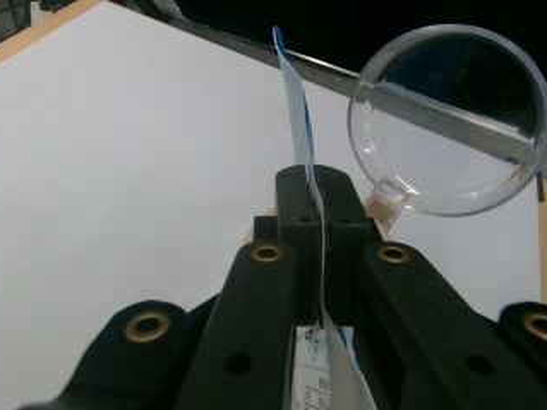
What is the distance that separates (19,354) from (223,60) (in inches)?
12.34

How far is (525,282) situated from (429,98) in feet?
0.706

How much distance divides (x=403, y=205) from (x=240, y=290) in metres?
0.130

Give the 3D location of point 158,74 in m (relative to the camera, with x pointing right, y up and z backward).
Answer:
(-0.112, 0.128, -0.368)

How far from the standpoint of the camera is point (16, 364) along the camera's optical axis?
0.209 metres

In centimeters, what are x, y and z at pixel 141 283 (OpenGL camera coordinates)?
(-8.6, -5.2, -24.6)

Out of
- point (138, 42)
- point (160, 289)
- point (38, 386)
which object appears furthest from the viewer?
point (138, 42)

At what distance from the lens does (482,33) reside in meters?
0.127

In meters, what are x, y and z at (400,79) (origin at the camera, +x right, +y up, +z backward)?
(0.055, 0.055, -0.160)

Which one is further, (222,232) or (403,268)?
(222,232)

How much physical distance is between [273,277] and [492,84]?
0.424ft

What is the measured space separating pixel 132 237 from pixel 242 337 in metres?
0.228

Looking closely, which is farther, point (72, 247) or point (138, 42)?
point (138, 42)

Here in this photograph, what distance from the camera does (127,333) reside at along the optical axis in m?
0.059

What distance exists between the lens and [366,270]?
0.247ft

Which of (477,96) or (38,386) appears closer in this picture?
(477,96)

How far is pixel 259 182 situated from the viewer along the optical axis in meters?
0.309

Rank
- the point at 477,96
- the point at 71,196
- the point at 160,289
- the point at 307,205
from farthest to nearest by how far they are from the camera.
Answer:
1. the point at 71,196
2. the point at 160,289
3. the point at 477,96
4. the point at 307,205

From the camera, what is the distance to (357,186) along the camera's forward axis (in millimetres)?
324

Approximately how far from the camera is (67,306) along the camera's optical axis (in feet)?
0.758

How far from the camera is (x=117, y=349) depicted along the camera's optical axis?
56 millimetres

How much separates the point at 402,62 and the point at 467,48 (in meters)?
0.025

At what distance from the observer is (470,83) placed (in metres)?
0.150
